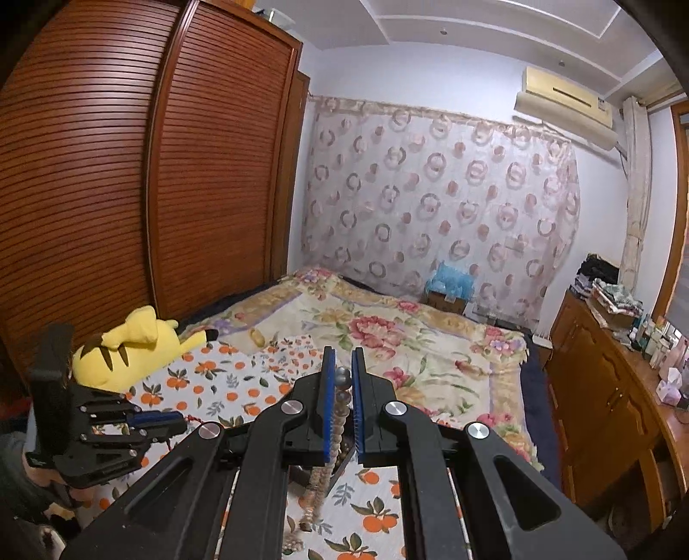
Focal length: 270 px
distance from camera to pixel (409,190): 1.93 meters
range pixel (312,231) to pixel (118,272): 1.84 meters
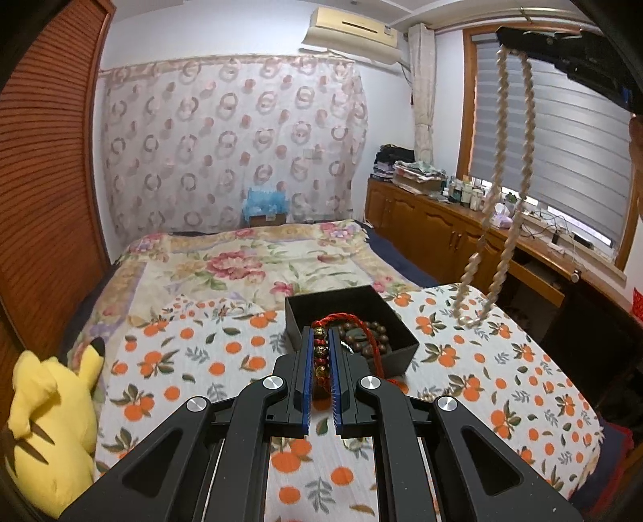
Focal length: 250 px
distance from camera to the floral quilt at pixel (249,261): 1.11 meters
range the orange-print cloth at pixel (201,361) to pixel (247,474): 0.28 meters
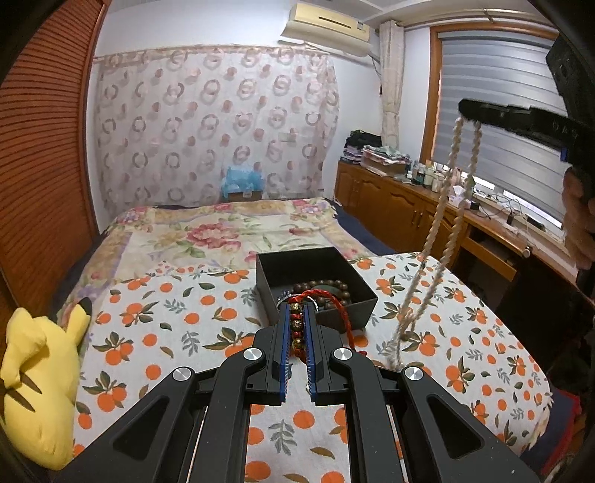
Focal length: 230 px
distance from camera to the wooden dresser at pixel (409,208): 1.48 meters
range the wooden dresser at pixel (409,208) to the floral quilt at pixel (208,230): 1.33 meters
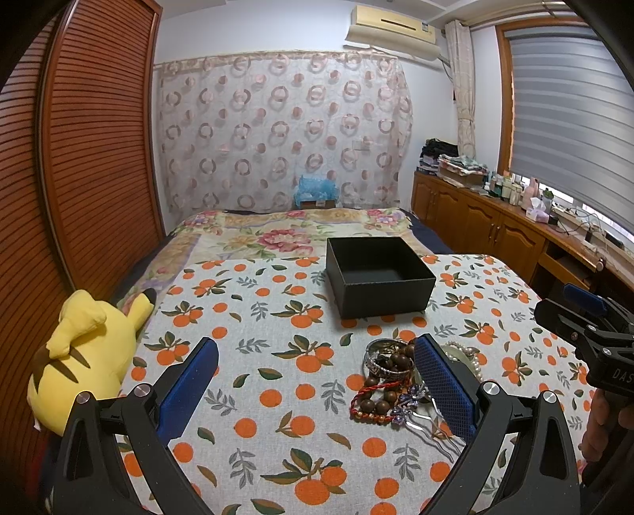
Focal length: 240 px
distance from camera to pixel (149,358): 0.23 meters
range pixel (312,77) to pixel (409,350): 2.20 meters
